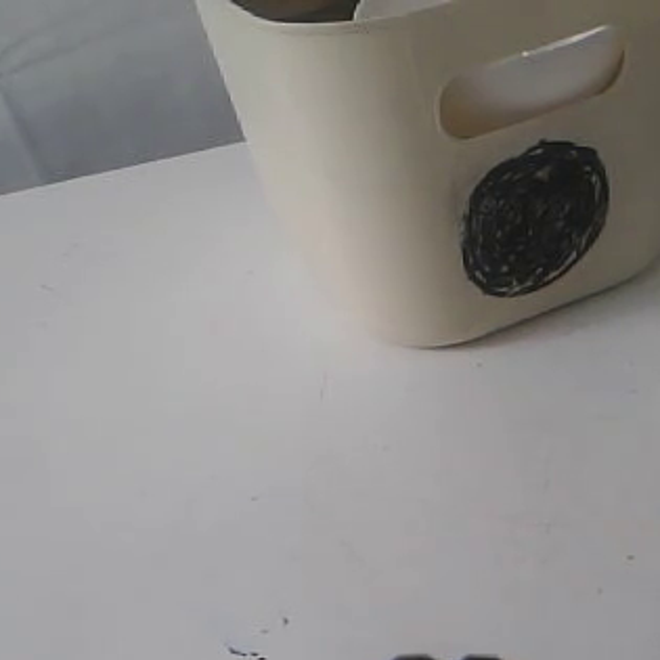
I'd like to know the width of the black scribbled circle. roughly 6.9 centimetres
From this vantage point, how far off is the circle bin at (451, 214)? roughly 41.5 centimetres
